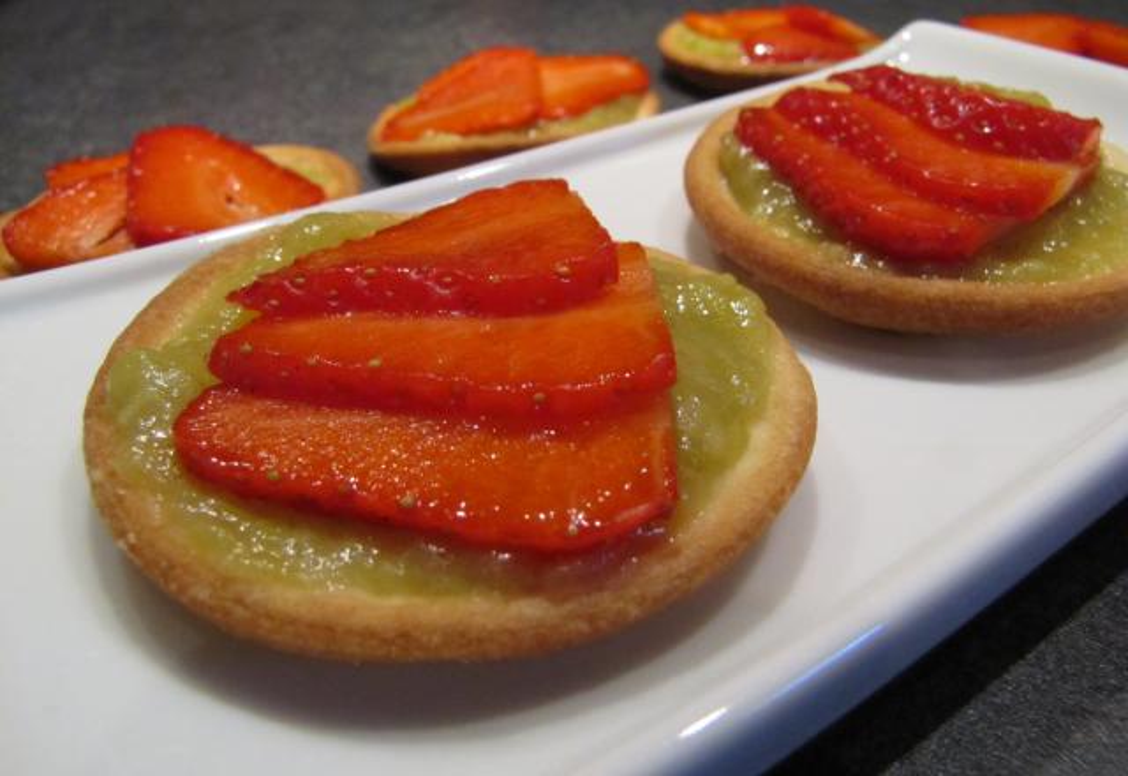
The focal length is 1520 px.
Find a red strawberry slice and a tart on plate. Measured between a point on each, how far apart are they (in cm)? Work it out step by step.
Red strawberry slice: at (441, 468), depth ~ 14.8 cm
Tart on plate: at (445, 429), depth ~ 15.2 cm
Gap in the image plane ~ 0.4 cm
Depth gap = 15.2 - 14.8 = 0.4 cm
Total distance = sqrt(gap in the image plane**2 + depth gap**2) = sqrt(0.4**2 + 0.4**2) = 0.6 cm
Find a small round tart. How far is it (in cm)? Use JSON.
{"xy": [423, 602], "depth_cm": 14.6}
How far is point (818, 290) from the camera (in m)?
0.20
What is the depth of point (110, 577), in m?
0.16
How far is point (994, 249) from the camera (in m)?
0.20
